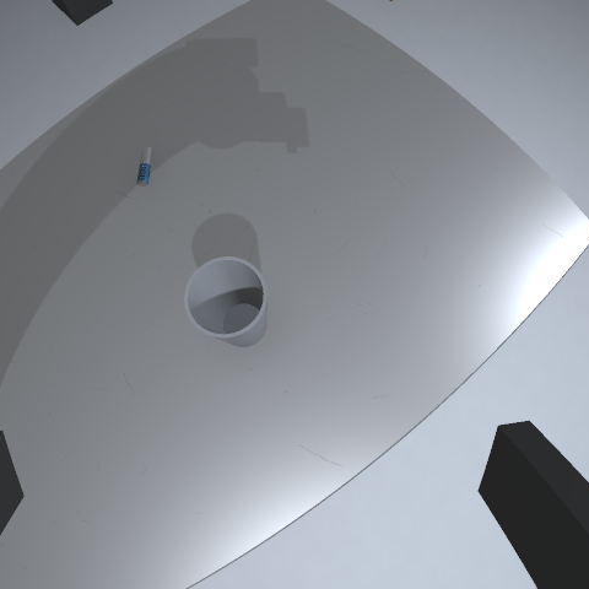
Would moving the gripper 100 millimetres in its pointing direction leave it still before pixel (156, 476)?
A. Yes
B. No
A.
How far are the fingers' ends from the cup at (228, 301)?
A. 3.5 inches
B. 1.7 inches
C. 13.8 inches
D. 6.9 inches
C.
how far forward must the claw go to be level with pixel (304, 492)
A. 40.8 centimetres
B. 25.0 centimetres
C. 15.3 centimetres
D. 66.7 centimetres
B.
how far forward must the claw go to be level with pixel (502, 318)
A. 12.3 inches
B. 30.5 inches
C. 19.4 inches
A.
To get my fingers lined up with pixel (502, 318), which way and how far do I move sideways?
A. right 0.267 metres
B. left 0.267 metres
A.
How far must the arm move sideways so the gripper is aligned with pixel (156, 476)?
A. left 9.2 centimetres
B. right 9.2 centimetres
A.
